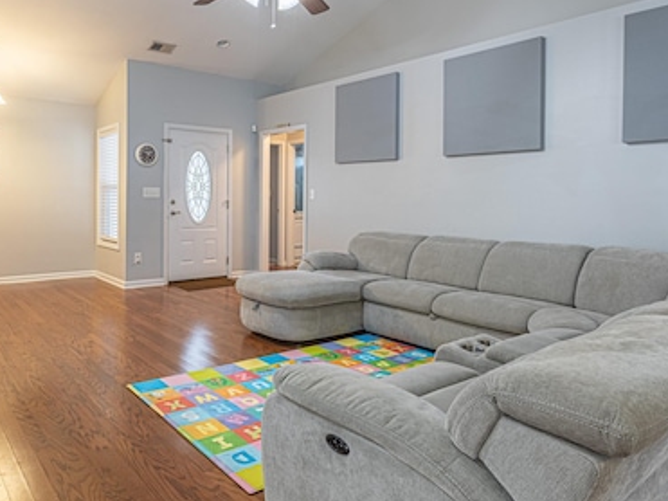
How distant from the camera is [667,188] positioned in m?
3.83

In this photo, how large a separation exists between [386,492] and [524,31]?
424 cm

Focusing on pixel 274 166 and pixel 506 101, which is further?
pixel 274 166

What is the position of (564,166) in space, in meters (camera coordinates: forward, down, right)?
(4.31, -0.70, 1.84)

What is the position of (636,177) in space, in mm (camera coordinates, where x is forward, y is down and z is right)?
(3963, -557, 2181)

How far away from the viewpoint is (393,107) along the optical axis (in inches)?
211

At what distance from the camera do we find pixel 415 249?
15.8 feet

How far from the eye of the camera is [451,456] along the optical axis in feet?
4.19

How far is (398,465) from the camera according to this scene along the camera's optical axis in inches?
54.3

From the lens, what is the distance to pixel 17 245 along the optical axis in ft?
20.9

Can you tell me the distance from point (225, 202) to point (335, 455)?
5.92 m

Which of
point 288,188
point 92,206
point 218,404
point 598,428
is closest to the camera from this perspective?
point 598,428

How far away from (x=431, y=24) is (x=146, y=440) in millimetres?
4844

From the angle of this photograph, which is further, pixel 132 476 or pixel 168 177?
pixel 168 177

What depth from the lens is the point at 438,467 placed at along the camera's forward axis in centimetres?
129

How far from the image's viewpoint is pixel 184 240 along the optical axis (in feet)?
22.0

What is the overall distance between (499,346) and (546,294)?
176cm

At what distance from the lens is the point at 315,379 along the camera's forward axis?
1625 millimetres

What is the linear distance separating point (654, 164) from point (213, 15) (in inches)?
170

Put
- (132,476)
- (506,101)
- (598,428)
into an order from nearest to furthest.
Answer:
(598,428) < (132,476) < (506,101)

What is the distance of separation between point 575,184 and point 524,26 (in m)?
1.58

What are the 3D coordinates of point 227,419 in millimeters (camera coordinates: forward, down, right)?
(2754, 891, -585)

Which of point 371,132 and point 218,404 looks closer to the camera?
point 218,404
